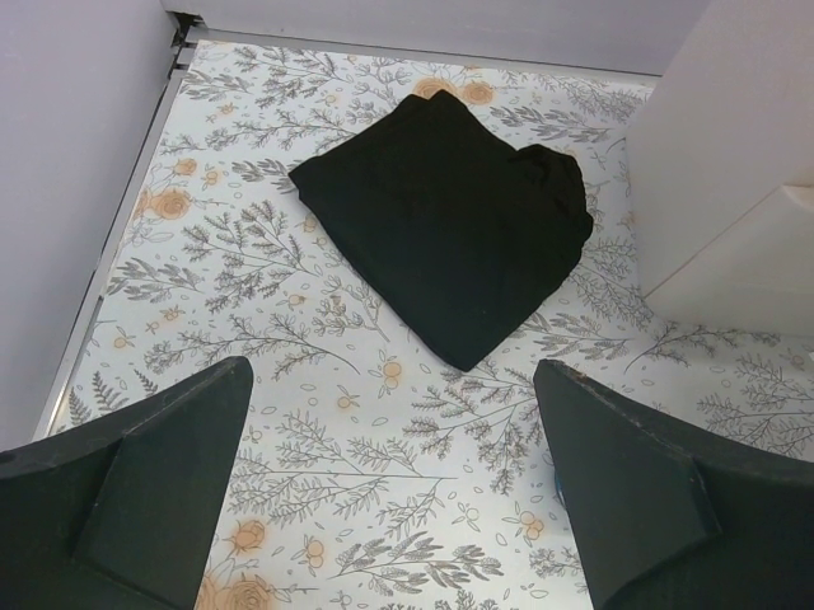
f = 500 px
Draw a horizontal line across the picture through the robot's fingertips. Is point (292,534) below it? Yes.
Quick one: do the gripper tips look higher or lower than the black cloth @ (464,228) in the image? In the image, the gripper tips appear lower than the black cloth @ (464,228).
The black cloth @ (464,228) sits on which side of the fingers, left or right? That's right.
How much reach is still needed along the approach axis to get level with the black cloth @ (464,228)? The black cloth @ (464,228) is 21.8 centimeters ahead.
